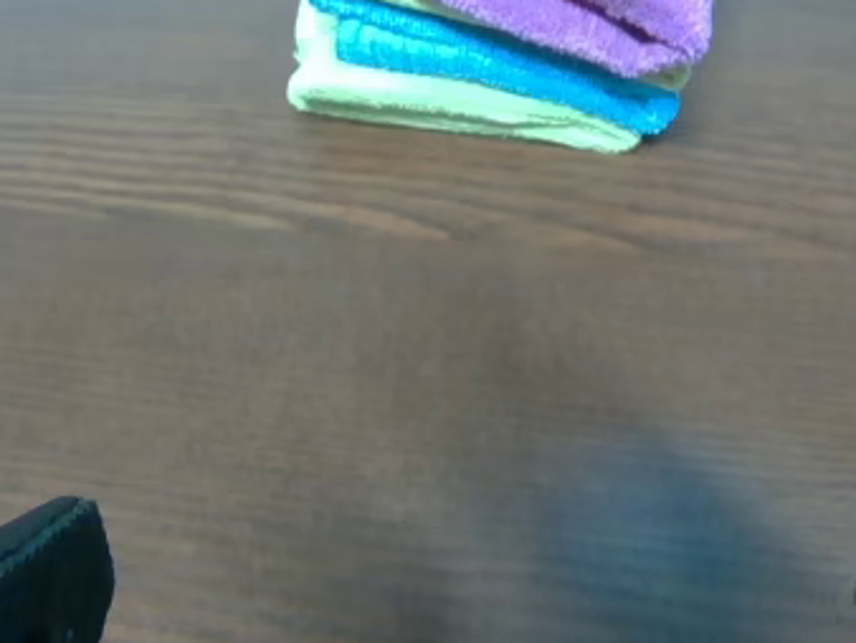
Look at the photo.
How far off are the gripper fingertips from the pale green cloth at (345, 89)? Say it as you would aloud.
eleven inches
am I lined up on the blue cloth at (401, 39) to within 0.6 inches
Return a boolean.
false
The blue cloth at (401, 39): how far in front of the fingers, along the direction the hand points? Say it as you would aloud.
eleven inches
